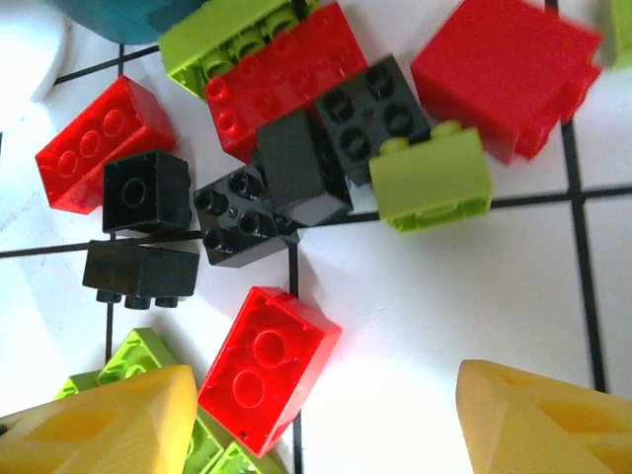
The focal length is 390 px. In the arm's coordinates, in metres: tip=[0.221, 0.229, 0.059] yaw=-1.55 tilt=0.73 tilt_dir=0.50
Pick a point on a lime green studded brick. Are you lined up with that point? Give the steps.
Lime green studded brick: at (431, 183)
Where the gripper would land if lowered straight down: (378, 358)
Offset right in the image ~ 0.026 m
Offset up in the image ~ 0.052 m
Image right, in the arm's axes = (cos(yaw), sin(yaw)) = (cos(-1.55), sin(-1.55)) = (0.021, -1.000)
Image up, in the arm's axes = (-sin(yaw), cos(yaw)) = (1.000, 0.021)
Move = offset right * image right + offset up * image up = 0.026 * (0.021, -1.000) + 0.052 * (1.000, 0.021) = (0.053, -0.025) m
Goal = tip + move = (0.221, 0.229) + (0.053, -0.025) = (0.274, 0.204) m
Length of the move = sqrt(0.053**2 + (-0.025)**2) = 0.059 m
Lined up (within 0.02 m)? 0.059 >= 0.02, so no
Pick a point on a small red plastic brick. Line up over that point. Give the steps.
Small red plastic brick: at (125, 122)
Where the gripper would land if lowered straight down: (378, 358)
Offset right in the image ~ -0.101 m
Offset up in the image ~ 0.100 m
Image right, in the arm's axes = (cos(yaw), sin(yaw)) = (cos(-1.55), sin(-1.55)) = (0.021, -1.000)
Image up, in the arm's axes = (-sin(yaw), cos(yaw)) = (1.000, 0.021)
Move = offset right * image right + offset up * image up = -0.101 * (0.021, -1.000) + 0.100 * (1.000, 0.021) = (0.098, 0.103) m
Goal = tip + move = (0.221, 0.229) + (0.098, 0.103) = (0.319, 0.332) m
Length of the move = sqrt(0.098**2 + 0.103**2) = 0.142 m
Lined up already (within 0.02 m)? 0.142 >= 0.02, so no
